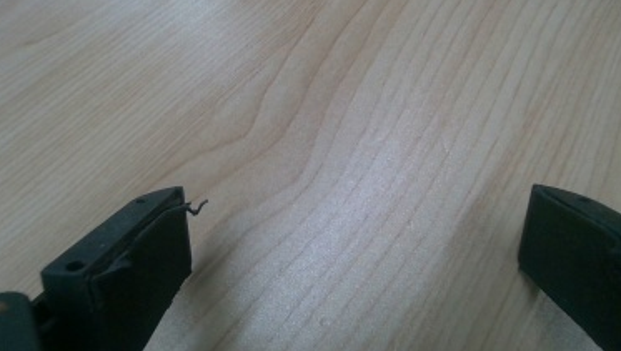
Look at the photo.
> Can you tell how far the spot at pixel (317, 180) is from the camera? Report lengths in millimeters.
Around 111 mm
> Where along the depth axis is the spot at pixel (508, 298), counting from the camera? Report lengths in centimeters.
Around 9.2 cm
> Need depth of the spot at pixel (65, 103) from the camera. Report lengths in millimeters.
Around 134 mm
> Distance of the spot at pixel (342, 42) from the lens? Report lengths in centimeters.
Around 13.8 cm
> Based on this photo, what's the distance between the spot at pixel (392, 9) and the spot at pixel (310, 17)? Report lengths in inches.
Around 1.3 in
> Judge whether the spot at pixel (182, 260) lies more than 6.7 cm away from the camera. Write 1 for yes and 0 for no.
1
